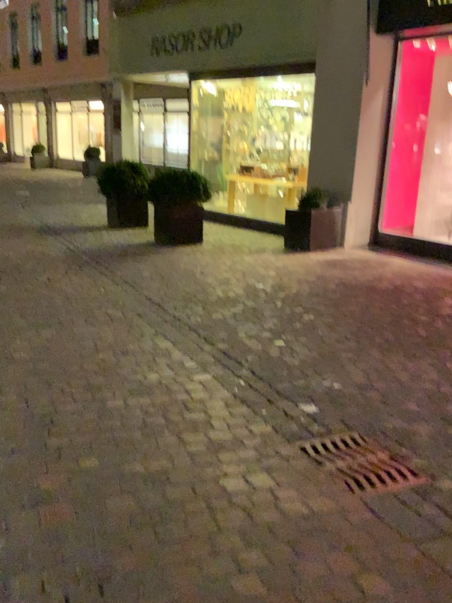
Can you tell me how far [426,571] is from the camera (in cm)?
200

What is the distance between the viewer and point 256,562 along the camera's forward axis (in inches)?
78.9

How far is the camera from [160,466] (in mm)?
2589

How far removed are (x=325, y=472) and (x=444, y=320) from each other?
266 centimetres

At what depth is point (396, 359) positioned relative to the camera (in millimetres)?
4039

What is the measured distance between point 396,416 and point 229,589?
5.35ft

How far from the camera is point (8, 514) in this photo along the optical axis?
2.18 m

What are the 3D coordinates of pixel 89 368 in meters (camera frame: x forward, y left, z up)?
(3.62, 0.78, -0.38)

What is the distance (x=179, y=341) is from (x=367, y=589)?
2.51 meters

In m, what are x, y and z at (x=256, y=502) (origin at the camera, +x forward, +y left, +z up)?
(2.37, -0.12, -0.76)

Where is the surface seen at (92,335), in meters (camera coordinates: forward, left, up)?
(4.21, 0.89, -0.23)

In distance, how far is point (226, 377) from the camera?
3652 millimetres

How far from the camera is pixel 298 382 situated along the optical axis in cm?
362

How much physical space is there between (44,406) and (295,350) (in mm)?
1741

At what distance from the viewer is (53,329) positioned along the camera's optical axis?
4.28m

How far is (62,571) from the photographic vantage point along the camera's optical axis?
74.5 inches

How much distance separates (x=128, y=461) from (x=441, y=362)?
2.27 metres
